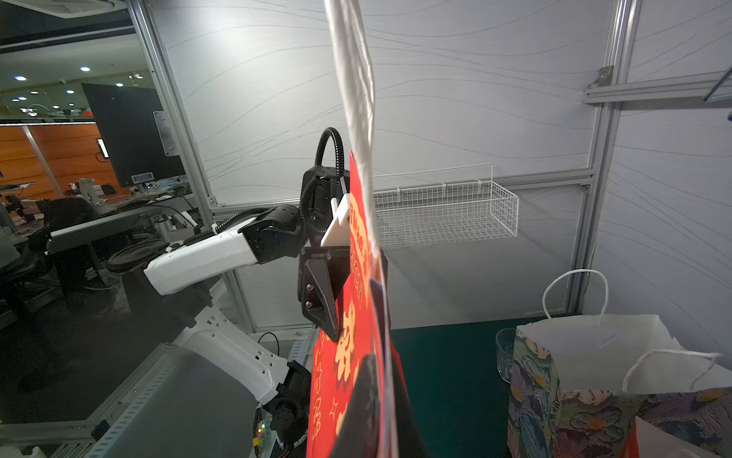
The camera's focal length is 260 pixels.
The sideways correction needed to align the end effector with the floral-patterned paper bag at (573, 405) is 0.238 metres right.
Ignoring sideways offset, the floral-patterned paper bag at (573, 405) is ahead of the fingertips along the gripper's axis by 0.126 metres.
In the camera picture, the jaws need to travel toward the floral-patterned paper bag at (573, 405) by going down.
